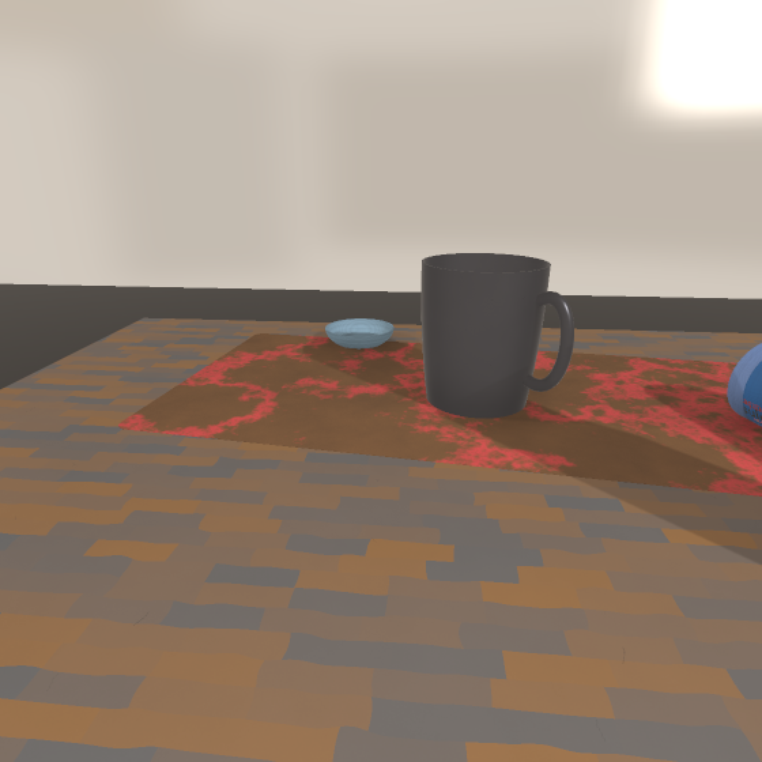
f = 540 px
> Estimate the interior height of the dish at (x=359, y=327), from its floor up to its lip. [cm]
1.4
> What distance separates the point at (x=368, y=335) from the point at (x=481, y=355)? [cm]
25.1
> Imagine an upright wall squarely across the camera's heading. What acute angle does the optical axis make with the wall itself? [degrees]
69
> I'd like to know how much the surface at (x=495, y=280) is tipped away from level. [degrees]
90
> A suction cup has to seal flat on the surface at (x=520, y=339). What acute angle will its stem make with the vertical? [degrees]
87
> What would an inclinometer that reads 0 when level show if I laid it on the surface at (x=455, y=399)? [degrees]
83
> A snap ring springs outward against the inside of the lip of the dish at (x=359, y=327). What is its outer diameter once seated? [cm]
7.4
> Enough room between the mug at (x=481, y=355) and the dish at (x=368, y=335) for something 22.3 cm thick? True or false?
False
